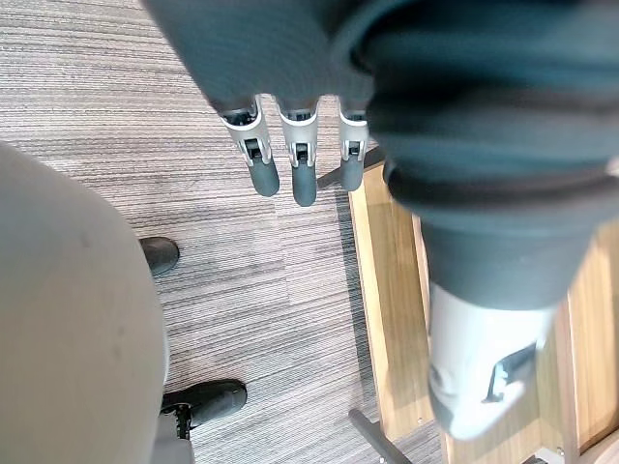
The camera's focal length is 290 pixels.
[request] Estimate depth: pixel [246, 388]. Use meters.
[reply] 0.541
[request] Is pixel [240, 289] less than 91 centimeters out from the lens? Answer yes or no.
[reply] yes
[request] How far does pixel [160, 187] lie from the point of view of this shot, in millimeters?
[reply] 485
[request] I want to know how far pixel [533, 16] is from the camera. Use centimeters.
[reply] 3.3
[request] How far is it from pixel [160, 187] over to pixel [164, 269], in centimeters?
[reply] 13.7
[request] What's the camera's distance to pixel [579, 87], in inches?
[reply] 1.5
